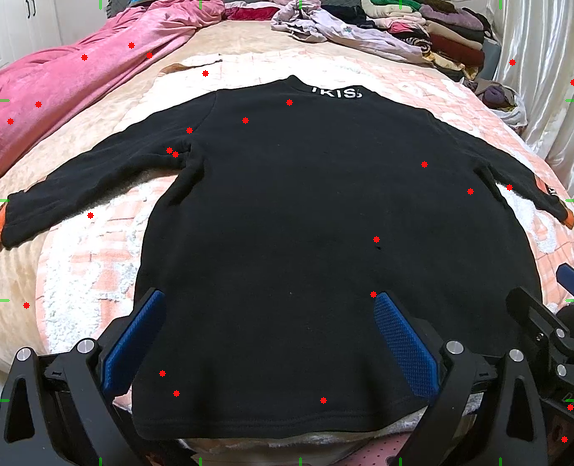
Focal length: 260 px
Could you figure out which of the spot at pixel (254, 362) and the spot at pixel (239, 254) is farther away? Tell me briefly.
I think the spot at pixel (239, 254).

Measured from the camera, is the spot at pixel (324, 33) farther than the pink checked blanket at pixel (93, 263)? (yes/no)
Yes.

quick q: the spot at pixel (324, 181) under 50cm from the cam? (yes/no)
Yes.

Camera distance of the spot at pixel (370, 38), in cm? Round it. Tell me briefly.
Around 77cm.

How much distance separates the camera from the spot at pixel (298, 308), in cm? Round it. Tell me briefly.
Depth: 17cm.

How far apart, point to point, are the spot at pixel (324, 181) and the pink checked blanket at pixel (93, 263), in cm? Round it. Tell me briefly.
Looks like 23cm.

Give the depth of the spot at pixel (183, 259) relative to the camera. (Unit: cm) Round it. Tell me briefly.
It's 17cm away.

